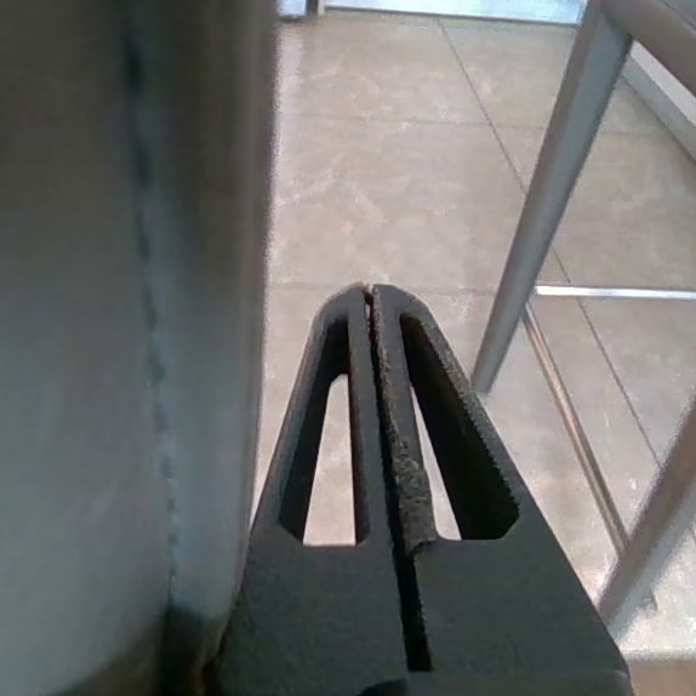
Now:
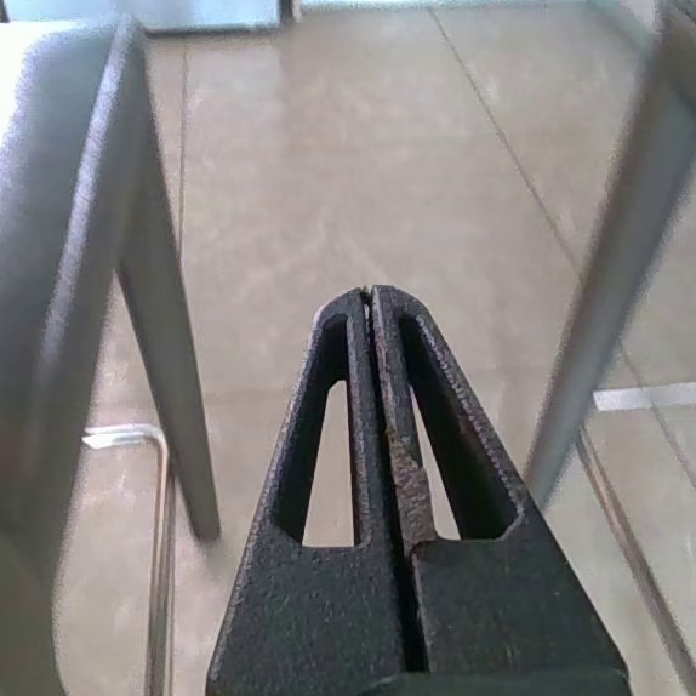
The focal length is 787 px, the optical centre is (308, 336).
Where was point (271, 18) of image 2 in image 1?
[298, 11]
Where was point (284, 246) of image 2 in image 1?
[298, 183]
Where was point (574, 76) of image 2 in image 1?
[556, 86]
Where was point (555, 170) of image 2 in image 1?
[532, 153]
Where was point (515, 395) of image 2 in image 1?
[478, 307]
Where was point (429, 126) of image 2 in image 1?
[428, 109]
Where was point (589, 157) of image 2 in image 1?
hidden
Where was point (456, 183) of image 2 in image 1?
[447, 154]
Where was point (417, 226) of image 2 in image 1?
[411, 181]
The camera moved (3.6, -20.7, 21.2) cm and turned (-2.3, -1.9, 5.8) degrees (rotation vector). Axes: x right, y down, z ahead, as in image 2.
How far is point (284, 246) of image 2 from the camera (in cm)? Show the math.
In image 1: (298, 183)
Lens distortion: small
Without the rotation = (298, 183) rotated by (2.3, 1.9, -5.8) degrees = (307, 151)
Parallax in y = 151 - 246 = -95 px
Pixels from centre = 151 - 336 = -185 px
Depth = (focal length * move down - pixels from centre * move ahead) / parallax = (787 * (-20.7) - (-185) * 21.2) / (-95) = (-16290.9 - (-3922)) / (-95) = -12368.9 / (-95) = 130.2 cm
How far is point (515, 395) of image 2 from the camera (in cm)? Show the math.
In image 1: (478, 307)
Lens distortion: small
Without the rotation = (478, 307) rotated by (2.3, 1.9, -5.8) degrees = (501, 256)
Parallax in y = 256 - 395 = -139 px
Pixels from centre = 256 - 336 = -80 px
Depth = (focal length * move down - pixels from centre * move ahead) / parallax = (787 * (-20.7) - (-80) * 21.2) / (-139) = (-16290.9 - (-1696)) / (-139) = -14594.9 / (-139) = 105.0 cm
